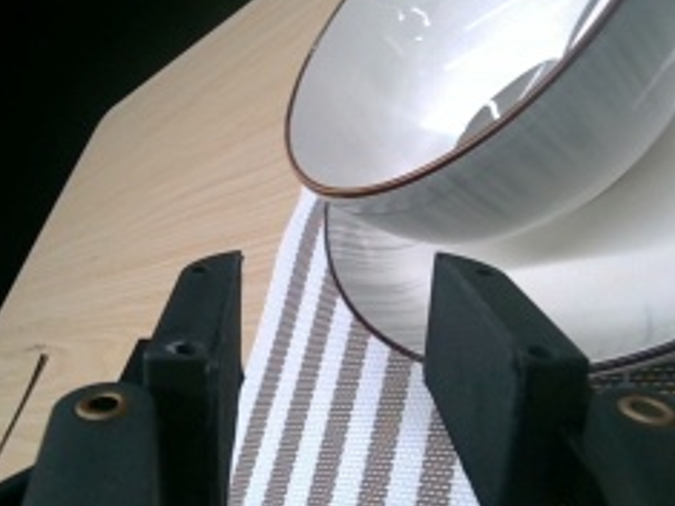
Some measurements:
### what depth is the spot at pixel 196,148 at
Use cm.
Around 46.8 cm.

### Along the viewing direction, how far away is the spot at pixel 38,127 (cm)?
Around 128.7 cm.

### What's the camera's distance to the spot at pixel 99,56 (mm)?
Around 1404 mm.

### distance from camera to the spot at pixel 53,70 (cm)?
Around 132.0 cm.

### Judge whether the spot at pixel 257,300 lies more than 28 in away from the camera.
No.

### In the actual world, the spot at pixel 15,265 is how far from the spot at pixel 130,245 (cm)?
Around 92.8 cm.

